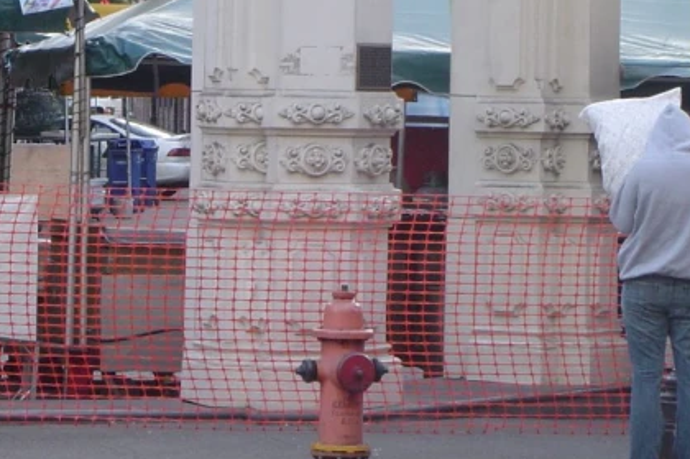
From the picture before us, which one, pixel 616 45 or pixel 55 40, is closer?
pixel 616 45

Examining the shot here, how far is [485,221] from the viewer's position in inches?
509

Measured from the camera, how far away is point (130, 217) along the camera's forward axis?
476 inches

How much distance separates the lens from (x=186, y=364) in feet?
38.4

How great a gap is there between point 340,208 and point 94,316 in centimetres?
168

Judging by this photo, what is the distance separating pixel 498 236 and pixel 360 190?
73.0 inches

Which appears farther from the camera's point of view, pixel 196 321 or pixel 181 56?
pixel 181 56

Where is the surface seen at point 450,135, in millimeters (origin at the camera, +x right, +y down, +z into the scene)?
(708, -626, 13341)

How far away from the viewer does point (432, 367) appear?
42.9ft

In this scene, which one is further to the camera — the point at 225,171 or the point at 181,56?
the point at 181,56

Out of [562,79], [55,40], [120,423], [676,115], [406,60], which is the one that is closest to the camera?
[676,115]

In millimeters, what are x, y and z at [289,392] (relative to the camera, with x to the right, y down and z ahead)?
(-312, 924, 11408)

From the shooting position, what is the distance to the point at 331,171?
11354 millimetres

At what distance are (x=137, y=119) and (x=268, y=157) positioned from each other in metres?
38.6

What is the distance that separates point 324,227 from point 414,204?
17.2ft

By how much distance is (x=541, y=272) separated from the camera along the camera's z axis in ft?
42.7

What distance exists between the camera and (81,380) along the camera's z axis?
39.1 ft

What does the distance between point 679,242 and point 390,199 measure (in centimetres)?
270

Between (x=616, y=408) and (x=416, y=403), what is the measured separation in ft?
4.26

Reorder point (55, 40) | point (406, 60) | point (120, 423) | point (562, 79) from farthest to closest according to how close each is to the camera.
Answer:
point (55, 40), point (406, 60), point (562, 79), point (120, 423)

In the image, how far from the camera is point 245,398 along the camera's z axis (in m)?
11.5

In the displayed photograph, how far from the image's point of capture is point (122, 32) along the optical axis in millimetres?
16102

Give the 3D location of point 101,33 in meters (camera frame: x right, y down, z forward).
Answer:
(-1.96, -1.57, 16.08)
